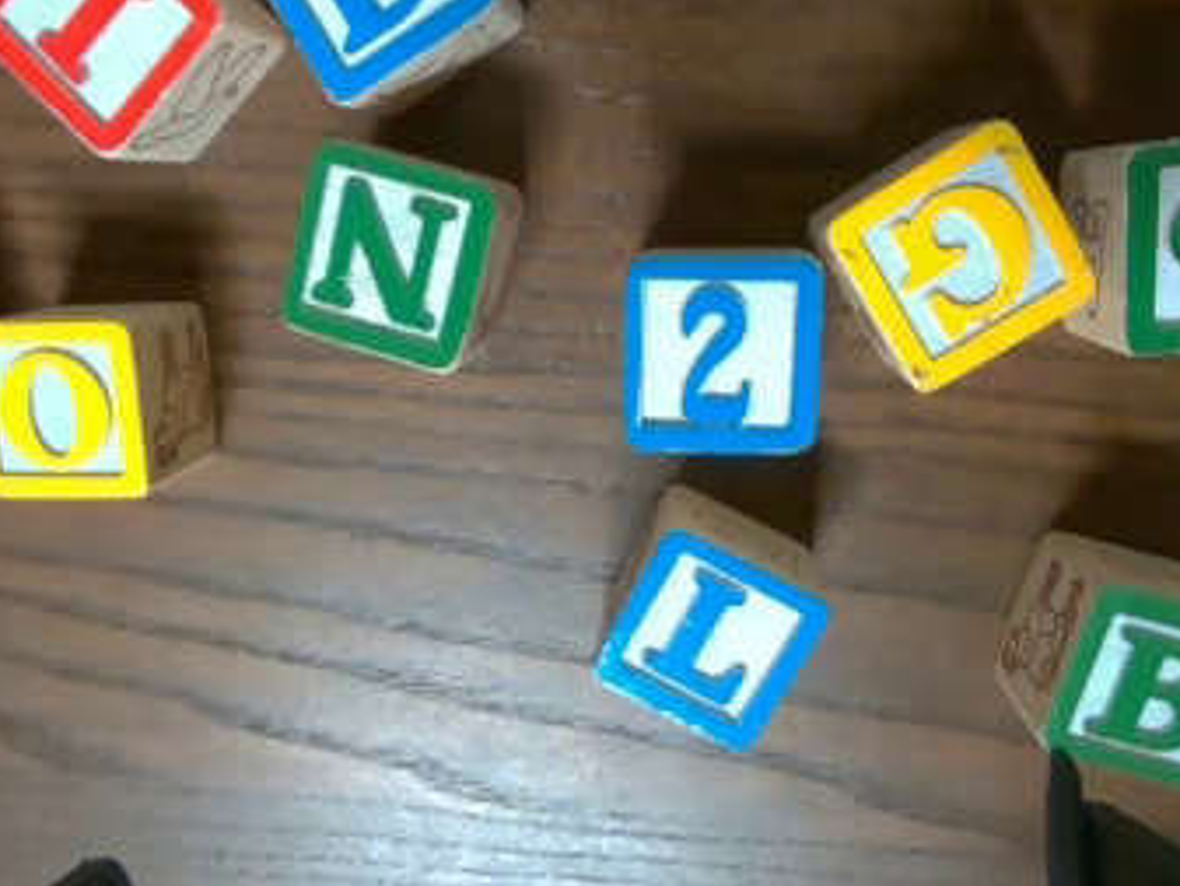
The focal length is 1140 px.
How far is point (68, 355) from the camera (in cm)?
18.5
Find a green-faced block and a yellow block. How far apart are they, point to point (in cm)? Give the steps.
Green-faced block: at (407, 236), depth: about 17.4 cm
Yellow block: at (50, 369), depth: about 18.6 cm
Difference across the image: about 6.3 cm
Depth difference = 18.6 - 17.4 = 1.2 cm
Distance = sqrt(difference across the image^2 + depth difference^2) = sqrt(6.3^2 + 1.2^2) = 6.4 cm
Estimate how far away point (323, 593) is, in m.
0.225
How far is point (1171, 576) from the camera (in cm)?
19.2
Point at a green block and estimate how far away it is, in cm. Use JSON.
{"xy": [1178, 660], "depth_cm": 18.0}
